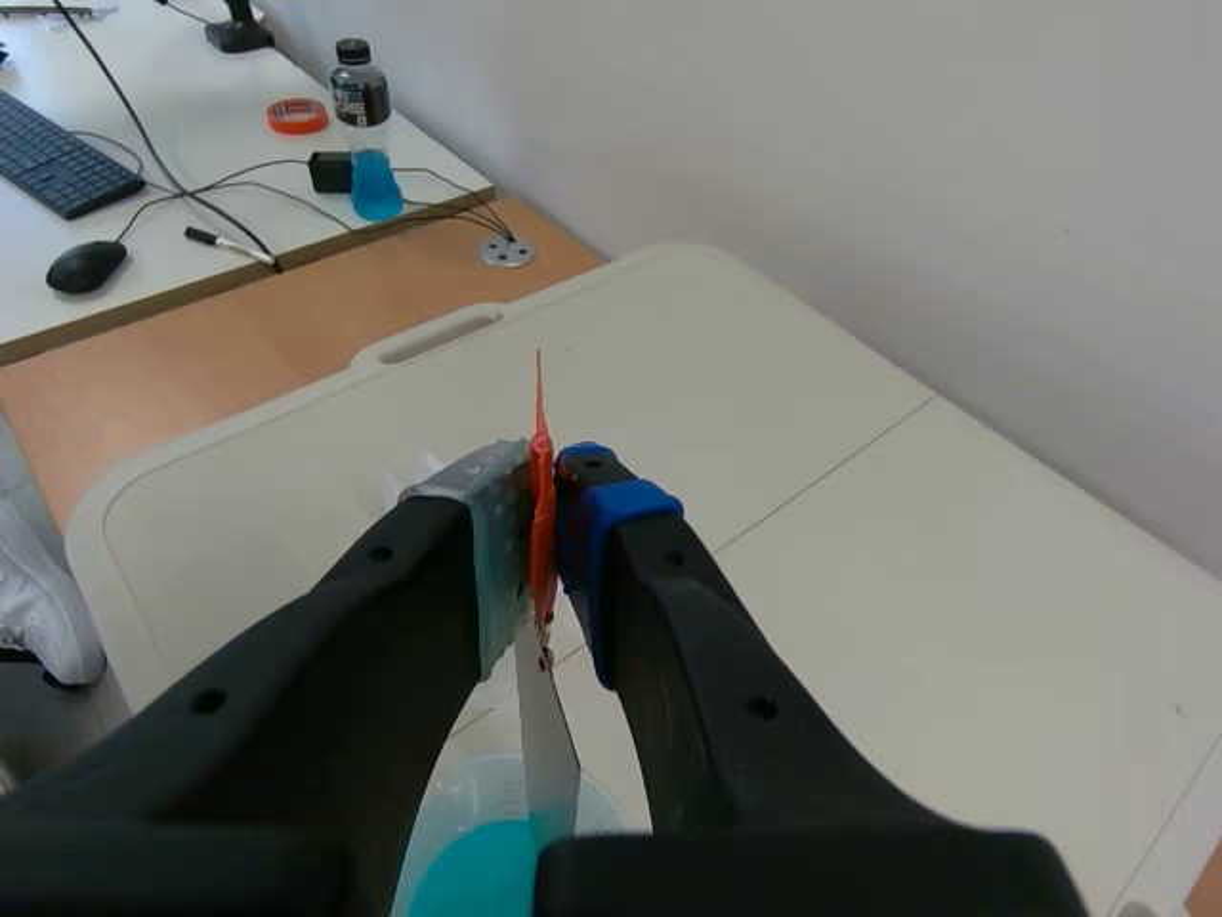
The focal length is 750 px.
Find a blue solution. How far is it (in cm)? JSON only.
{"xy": [375, 190], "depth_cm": 105.8}
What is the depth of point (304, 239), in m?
1.012
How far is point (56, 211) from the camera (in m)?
1.004
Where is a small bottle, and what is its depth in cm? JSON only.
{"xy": [358, 85], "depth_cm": 92.7}
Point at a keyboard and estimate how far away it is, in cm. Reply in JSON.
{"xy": [48, 163], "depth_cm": 106.7}
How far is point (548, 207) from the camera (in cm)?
110.9
